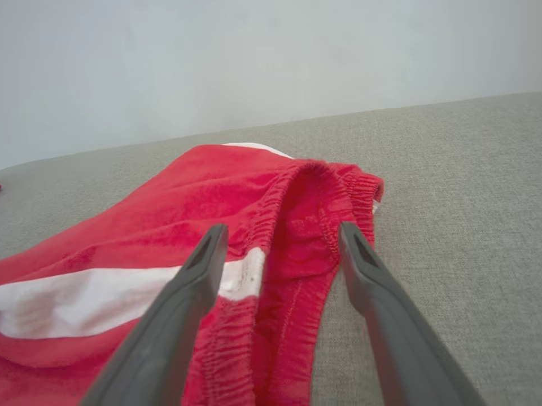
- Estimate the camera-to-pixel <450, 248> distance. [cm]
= 14.4
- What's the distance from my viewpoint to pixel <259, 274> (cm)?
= 12.0
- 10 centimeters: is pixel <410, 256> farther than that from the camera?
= yep
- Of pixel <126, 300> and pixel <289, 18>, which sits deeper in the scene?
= pixel <289, 18>
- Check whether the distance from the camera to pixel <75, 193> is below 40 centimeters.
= yep
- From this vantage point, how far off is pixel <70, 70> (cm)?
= 56.8
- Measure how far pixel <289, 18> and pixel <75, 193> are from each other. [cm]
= 38.3
